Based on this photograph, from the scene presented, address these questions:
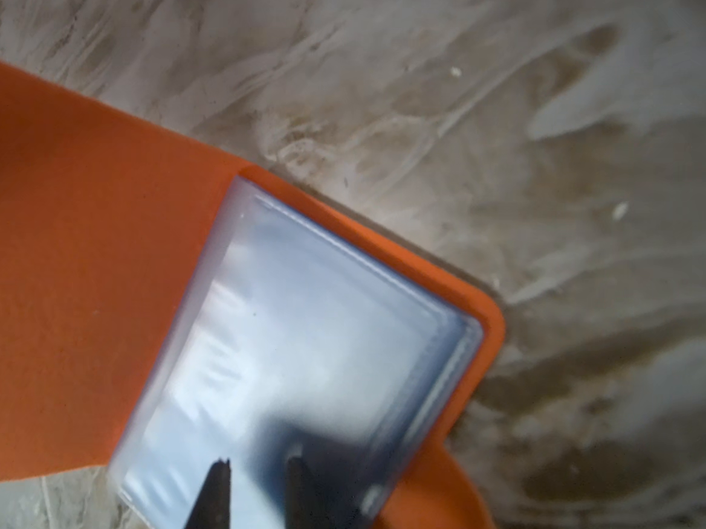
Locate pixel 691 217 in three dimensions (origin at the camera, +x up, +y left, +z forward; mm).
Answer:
(8, -54, 81)

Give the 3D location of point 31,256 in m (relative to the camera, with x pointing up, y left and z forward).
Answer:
(0.001, 0.064, 0.069)

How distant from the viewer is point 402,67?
0.100 metres

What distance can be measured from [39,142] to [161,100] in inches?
3.00

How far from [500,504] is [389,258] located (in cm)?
5.0

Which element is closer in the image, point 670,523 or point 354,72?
point 670,523

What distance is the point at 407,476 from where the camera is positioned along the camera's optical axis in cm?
9.1

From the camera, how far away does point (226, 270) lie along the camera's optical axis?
4.04 inches

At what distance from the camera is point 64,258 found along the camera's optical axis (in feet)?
0.245

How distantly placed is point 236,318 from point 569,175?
77mm

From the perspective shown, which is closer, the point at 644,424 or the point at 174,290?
the point at 644,424

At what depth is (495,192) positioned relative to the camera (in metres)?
0.092

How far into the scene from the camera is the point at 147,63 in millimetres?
133

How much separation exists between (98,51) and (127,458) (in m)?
0.145

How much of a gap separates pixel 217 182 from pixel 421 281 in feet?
0.175

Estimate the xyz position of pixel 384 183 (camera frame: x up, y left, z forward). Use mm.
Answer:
(18, -6, 100)

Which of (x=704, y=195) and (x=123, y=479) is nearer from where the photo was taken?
(x=704, y=195)

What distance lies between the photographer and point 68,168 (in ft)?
0.222

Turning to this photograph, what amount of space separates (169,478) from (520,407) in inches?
3.54

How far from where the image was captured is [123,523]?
0.128m

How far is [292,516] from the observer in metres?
0.078
